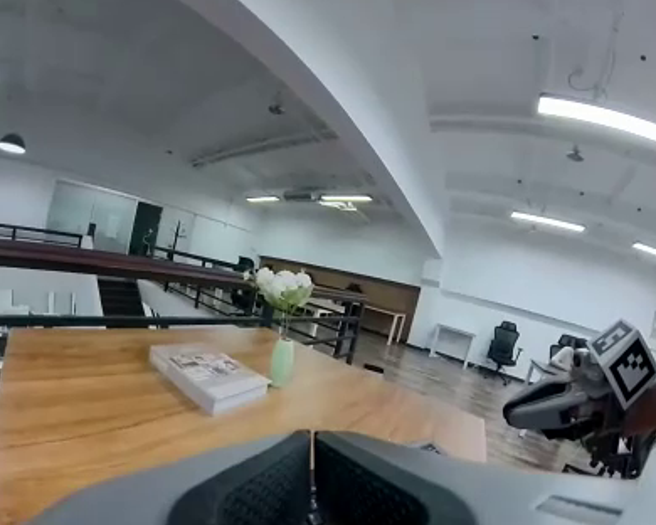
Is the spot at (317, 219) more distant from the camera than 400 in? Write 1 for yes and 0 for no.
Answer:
0
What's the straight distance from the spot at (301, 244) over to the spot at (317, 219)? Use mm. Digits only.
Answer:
776
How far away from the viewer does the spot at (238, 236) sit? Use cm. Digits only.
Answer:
649.8
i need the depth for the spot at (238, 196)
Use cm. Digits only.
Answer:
665.1
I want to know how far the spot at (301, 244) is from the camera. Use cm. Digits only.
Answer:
661.7
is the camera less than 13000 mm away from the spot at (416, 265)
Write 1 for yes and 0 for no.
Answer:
1
